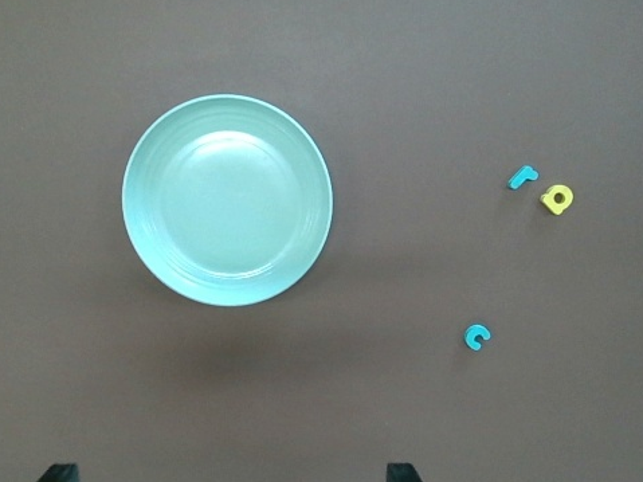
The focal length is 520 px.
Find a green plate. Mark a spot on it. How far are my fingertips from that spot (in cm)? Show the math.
Where the fingertips would meet: pixel (234, 475), depth: about 16.4 cm
Green plate: pixel (227, 200), depth: about 50.7 cm
Forward = object depth - fingertip depth = 50.7 - 16.4 = 34.3 cm
Right of the fingertips: about -2.8 cm
Down from the fingertips: about -13.8 cm
Total distance = sqrt(forward^2 + right^2 + down^2) = sqrt(34.3^2 + (-2.8)^2 + (-13.8)^2) = 37.1 cm
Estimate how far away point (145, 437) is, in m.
0.573
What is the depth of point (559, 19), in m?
0.468
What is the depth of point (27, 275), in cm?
53.4
